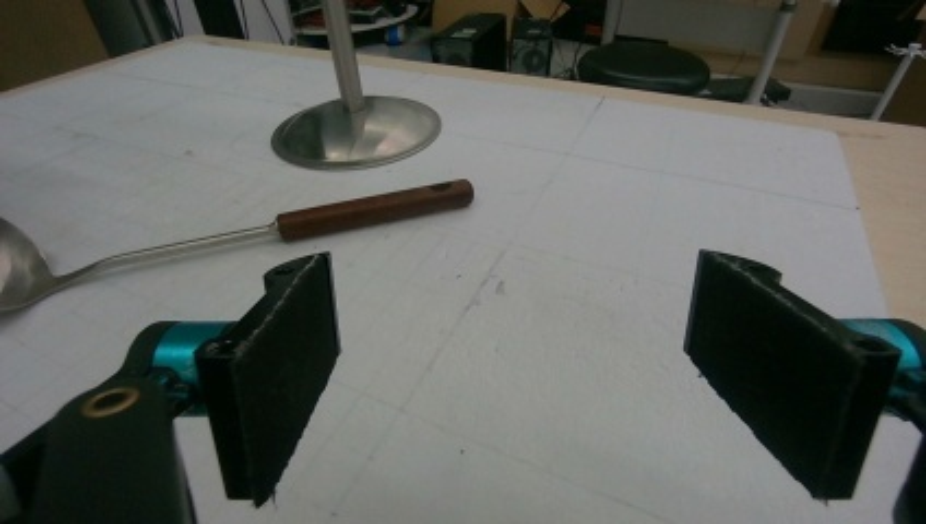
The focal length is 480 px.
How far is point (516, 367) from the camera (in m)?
0.217
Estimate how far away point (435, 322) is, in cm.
24.1
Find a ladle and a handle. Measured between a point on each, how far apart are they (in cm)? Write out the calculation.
Ladle: pixel (29, 282), depth ≈ 26.6 cm
Handle: pixel (365, 212), depth ≈ 29.9 cm
Gap across the image ≈ 18.8 cm
Depth gap = 29.9 - 26.6 = 3.3 cm
Distance = √(gap across the image² + depth gap²) = √(18.8² + 3.3²) = 19.1 cm
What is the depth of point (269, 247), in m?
0.294
